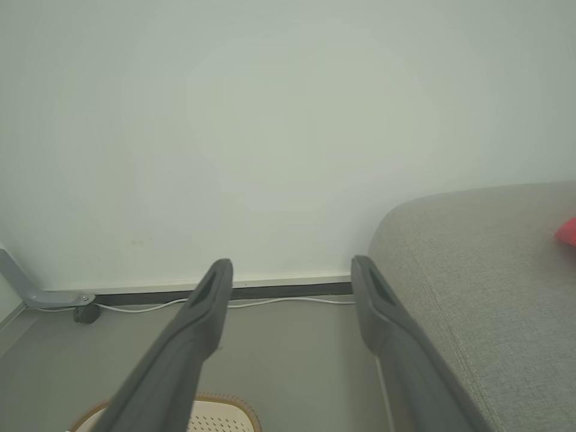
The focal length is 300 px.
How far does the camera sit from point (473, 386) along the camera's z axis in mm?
219

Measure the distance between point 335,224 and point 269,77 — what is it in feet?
1.128

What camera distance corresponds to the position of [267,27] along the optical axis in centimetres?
53.3

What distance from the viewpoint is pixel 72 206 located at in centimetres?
72.4

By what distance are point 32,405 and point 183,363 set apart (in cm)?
84.8

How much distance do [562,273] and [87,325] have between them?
1.021 m

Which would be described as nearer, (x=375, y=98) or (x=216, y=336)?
(x=216, y=336)

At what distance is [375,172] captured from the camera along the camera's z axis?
2.106 ft

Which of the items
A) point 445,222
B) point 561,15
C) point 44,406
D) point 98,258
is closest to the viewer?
point 445,222

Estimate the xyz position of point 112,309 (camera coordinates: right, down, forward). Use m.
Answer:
(-0.525, 0.278, 0.853)

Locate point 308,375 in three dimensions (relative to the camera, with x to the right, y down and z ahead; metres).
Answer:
(0.042, 0.341, 0.605)

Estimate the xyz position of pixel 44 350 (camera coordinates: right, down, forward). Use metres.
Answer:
(-0.648, 0.355, 0.738)

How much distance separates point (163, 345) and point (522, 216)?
436mm

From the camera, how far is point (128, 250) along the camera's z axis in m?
0.781

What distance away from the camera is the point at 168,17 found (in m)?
0.535

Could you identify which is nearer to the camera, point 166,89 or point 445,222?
point 445,222

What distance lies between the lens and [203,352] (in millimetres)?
81

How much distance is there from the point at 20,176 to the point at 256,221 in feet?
1.866

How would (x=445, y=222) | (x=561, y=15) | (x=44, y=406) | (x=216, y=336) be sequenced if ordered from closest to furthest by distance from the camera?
1. (x=216, y=336)
2. (x=445, y=222)
3. (x=561, y=15)
4. (x=44, y=406)

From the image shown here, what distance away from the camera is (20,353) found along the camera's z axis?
73.7 cm

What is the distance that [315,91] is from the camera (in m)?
0.575

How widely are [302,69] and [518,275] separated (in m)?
0.473
